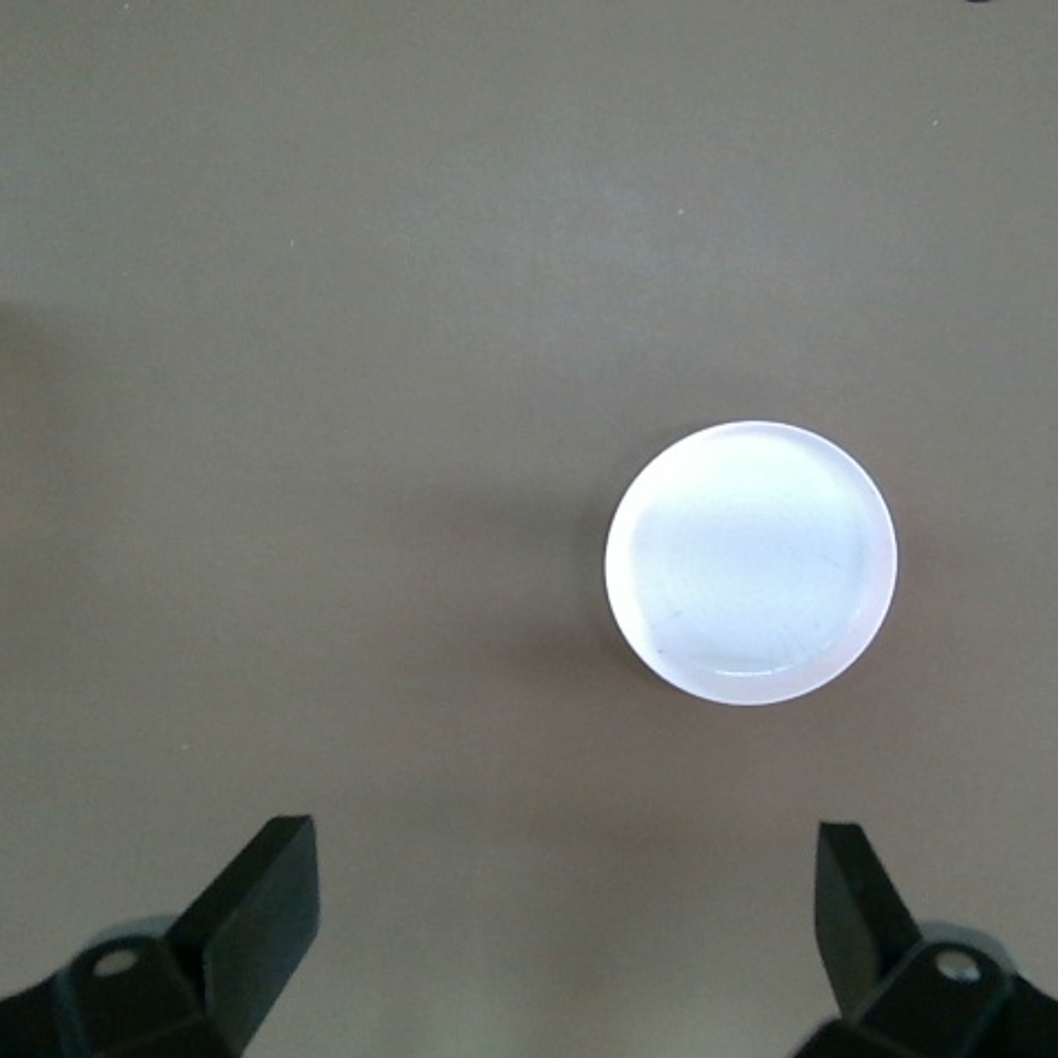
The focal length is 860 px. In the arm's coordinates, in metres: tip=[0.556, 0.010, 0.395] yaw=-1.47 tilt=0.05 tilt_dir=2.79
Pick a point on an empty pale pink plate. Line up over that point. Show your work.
Empty pale pink plate: at (752, 565)
Spot straight below the gripper: (621, 528)
Gap right in the picture: about 0.085 m
Gap up in the picture: about -0.027 m
Picture right, in the arm's axes = (cos(yaw), sin(yaw)) = (cos(-1.47), sin(-1.47)) = (0.101, -0.995)
Picture up, in the arm's axes = (-sin(yaw), cos(yaw)) = (0.995, 0.101)
Move = gap right * picture right + gap up * picture up = 0.085 * (0.101, -0.995) + (-0.027) * (0.995, 0.101) = (-0.018, -0.087) m
New position = tip + move = (0.556, 0.010) + (-0.018, -0.087) = (0.538, -0.077) m
Length of the move = sqrt((-0.018)^2 + (-0.087)^2) = 0.089 m
Lined up before moving (within 0.02 m)? 0.089 >= 0.02, so no
